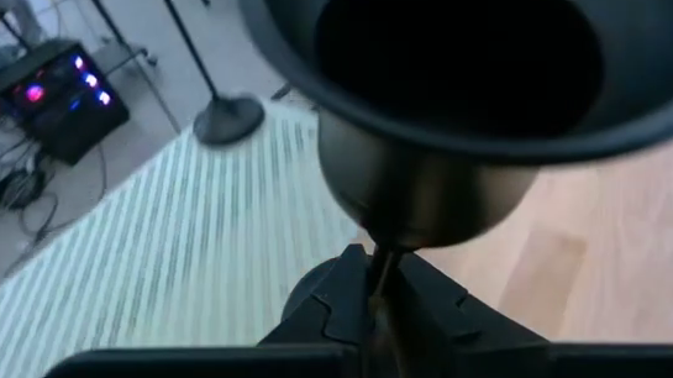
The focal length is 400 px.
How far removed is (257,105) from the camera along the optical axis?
36.5cm

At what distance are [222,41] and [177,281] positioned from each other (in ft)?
8.861

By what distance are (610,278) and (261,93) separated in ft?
6.596

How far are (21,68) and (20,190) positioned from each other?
597mm

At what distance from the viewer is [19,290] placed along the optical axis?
0.284 meters

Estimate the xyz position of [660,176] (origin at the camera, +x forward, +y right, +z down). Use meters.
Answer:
(0.399, 0.324, -0.013)

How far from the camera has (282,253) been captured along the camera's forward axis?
0.261 m

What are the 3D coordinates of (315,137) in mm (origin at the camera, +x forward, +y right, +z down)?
(331, -18, -42)

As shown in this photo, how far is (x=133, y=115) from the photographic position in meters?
2.253

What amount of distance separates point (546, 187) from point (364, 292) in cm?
40.3

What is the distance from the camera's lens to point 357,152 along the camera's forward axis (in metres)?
0.064

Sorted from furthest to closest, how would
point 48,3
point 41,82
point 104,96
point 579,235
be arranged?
point 48,3 → point 104,96 → point 41,82 → point 579,235

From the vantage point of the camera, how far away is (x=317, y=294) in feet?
0.246

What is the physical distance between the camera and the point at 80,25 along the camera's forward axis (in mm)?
2656

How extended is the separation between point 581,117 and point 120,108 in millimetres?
2502

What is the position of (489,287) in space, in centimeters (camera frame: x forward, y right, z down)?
(36.0, 13.7, 8.8)

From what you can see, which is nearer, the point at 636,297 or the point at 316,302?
the point at 316,302

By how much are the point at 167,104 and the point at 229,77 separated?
1.257 feet

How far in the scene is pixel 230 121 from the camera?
0.350 meters

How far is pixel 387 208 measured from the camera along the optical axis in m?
0.070

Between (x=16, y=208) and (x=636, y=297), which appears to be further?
(x=16, y=208)

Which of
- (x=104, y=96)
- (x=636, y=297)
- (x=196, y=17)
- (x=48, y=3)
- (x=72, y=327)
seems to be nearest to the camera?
(x=72, y=327)

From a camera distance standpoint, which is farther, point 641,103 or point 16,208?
point 16,208
